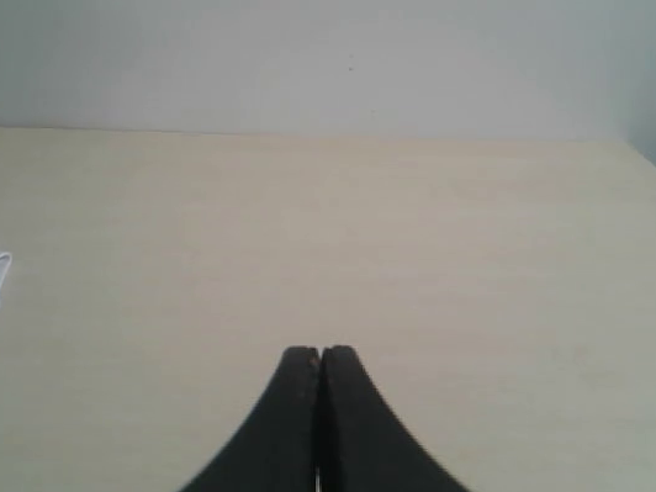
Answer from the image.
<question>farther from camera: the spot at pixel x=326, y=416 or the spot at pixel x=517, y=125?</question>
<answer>The spot at pixel x=517, y=125</answer>
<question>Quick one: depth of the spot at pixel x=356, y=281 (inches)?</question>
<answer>17.9 inches</answer>
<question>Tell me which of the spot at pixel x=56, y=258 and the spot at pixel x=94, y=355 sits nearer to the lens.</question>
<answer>The spot at pixel x=94, y=355</answer>
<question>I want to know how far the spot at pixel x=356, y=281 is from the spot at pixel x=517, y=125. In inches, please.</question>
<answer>13.6 inches</answer>
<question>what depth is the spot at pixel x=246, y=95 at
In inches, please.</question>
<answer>25.3 inches</answer>
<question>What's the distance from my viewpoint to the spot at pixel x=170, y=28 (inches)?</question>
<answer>23.4 inches</answer>
